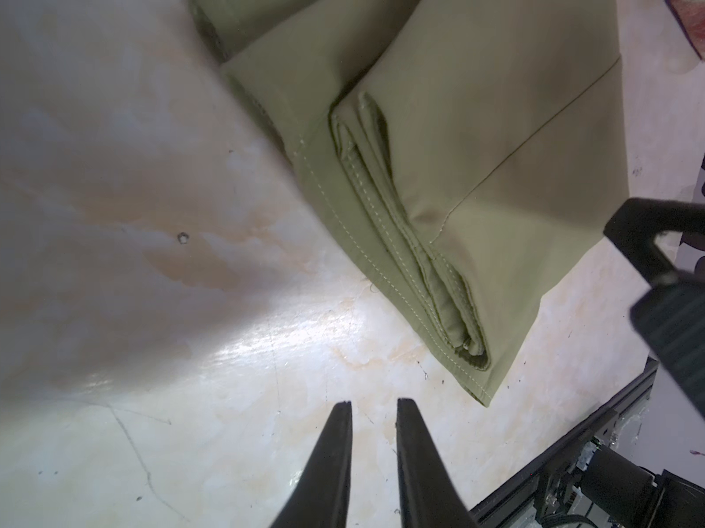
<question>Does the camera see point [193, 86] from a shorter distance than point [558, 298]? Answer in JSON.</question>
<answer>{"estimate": true}</answer>
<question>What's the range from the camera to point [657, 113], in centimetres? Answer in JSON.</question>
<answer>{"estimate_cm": 28.6}</answer>
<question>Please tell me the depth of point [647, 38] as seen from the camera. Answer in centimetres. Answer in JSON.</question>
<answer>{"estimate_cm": 24.1}</answer>
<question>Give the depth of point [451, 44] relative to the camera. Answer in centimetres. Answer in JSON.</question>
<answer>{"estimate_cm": 10.7}</answer>
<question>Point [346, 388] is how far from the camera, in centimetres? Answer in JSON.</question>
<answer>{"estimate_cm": 15.8}</answer>
